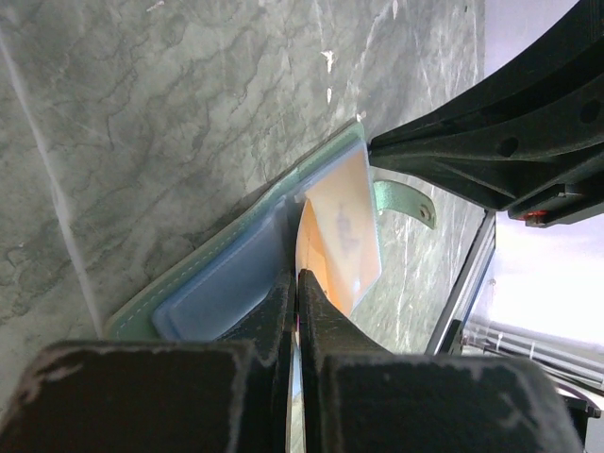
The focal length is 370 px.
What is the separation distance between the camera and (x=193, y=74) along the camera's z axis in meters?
0.12

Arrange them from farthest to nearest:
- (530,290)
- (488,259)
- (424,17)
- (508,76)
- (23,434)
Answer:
(530,290)
(488,259)
(424,17)
(508,76)
(23,434)

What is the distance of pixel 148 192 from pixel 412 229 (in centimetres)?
23.1

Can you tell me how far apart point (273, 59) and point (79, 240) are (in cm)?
9.7

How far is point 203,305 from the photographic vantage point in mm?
132

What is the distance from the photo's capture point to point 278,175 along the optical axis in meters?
0.16

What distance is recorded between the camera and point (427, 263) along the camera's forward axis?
1.136ft

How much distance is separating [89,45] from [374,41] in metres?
0.16

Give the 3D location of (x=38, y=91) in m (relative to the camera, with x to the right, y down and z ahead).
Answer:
(-0.063, -0.033, 0.087)

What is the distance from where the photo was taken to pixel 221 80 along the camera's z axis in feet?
0.42

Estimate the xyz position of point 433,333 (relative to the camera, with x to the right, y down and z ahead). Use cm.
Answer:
(14.7, 11.6, 40.9)

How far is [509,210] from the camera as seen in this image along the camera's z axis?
0.656 ft

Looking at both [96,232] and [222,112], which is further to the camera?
[222,112]

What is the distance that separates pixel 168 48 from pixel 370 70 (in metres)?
0.13

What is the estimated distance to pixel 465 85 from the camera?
34.8 centimetres

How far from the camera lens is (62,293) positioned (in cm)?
9.9

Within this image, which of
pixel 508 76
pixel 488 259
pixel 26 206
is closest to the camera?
pixel 26 206

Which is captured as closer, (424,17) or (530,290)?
(424,17)

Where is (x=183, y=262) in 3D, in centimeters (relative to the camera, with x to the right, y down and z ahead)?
(-4.1, 1.2, 12.8)

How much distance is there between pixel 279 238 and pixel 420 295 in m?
0.23

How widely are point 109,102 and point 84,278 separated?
0.163 feet

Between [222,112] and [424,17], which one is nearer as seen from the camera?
[222,112]

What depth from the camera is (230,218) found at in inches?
5.62
